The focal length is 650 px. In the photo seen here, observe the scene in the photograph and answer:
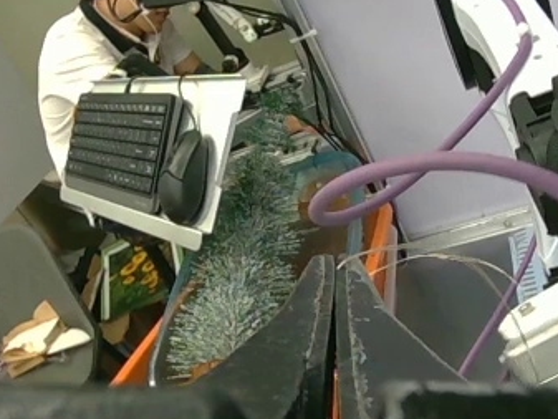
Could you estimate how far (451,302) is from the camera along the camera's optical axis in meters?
0.876

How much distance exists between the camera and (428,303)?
894 millimetres

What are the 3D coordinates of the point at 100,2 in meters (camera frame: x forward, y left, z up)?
(1.775, 0.479, 0.559)

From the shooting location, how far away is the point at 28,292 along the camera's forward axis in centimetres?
216.2

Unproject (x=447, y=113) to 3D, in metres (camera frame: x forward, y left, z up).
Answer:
(0.910, -0.243, 0.138)

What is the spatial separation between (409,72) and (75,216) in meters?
2.254

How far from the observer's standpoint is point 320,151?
90.1cm

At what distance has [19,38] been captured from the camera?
2.665 m

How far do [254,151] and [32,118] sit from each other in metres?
2.116

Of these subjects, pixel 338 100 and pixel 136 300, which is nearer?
pixel 338 100

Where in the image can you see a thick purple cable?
(442,164)

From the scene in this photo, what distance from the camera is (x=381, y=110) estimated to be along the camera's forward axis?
0.930 meters

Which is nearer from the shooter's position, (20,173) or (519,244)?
(519,244)

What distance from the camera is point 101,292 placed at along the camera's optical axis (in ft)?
8.390

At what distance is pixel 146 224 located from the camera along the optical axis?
0.793 m

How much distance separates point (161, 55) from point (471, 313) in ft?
4.537

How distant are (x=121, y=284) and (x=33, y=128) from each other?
75.1 cm

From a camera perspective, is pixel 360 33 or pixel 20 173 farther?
pixel 20 173
